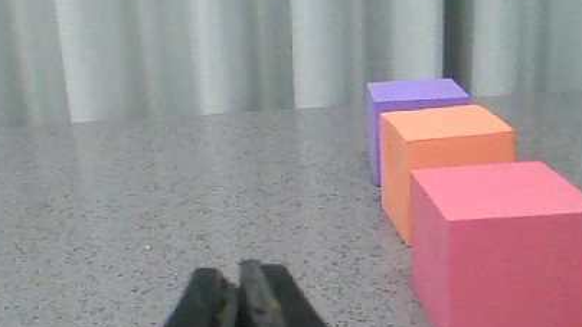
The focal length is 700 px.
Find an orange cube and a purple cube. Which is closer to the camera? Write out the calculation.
Orange cube: at (463, 134), depth ≈ 37.4 cm
Purple cube: at (386, 97), depth ≈ 47.4 cm
Depths: 37.4 < 47.4
Answer: orange cube
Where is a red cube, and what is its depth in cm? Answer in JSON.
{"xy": [509, 235], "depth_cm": 27.6}
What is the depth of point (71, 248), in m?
0.424
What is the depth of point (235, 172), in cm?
53.4
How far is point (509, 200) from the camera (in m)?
0.287
